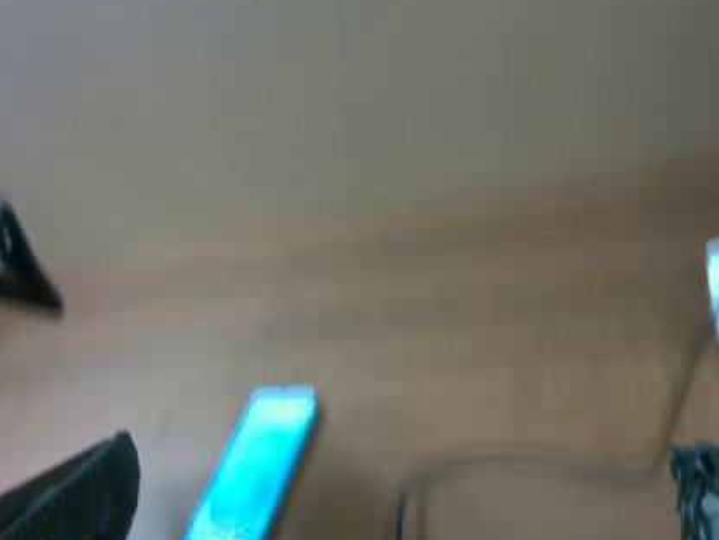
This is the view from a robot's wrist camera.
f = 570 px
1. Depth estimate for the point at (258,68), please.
0.667 metres
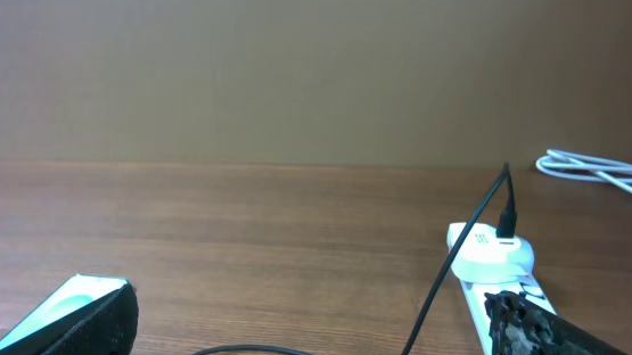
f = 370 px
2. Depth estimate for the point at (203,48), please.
0.585 metres
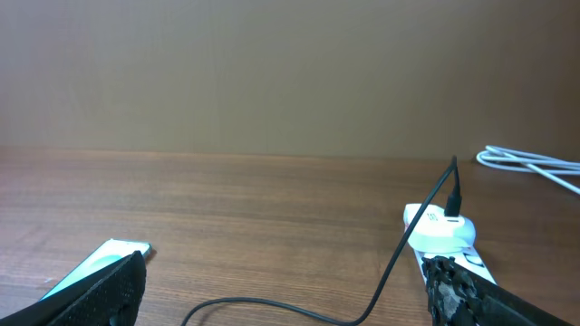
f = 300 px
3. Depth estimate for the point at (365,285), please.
0.322 metres
